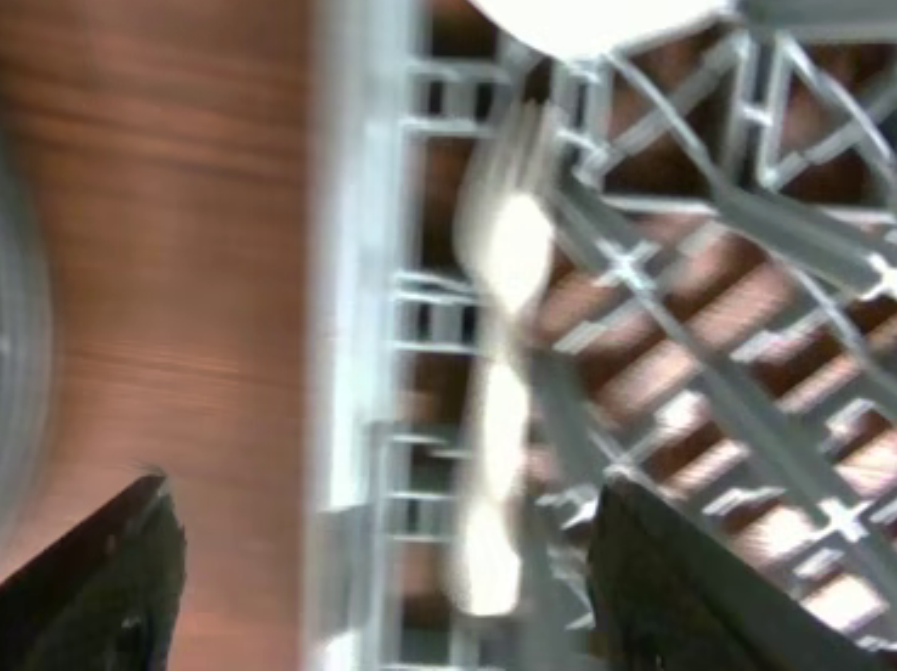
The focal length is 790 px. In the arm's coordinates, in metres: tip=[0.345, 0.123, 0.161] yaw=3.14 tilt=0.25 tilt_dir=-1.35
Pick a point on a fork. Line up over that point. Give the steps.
Fork: pixel (504, 229)
Going straight down, the gripper lands at: (417, 251)
Error right in the image ≈ 0.024 m
Error up in the image ≈ 0.013 m
Image right, in the arm's axes = (cos(yaw), sin(yaw)) = (cos(3.14), sin(3.14)) = (-1.000, 0.002)
Image up, in the arm's axes = (-sin(yaw), cos(yaw)) = (-0.002, -1.000)
Move = error right × image right + error up × image up = 0.024 × (-1.000, 0.002) + 0.013 × (-0.002, -1.000) = (-0.024, -0.013) m
Target = tip + move = (0.345, 0.123) + (-0.024, -0.013) = (0.321, 0.110) m
Distance to move = √((-0.024)² + (-0.013)²) = 0.027 m
Lined up already (within 0.02 m)? 0.027 ≥ 0.02, so no
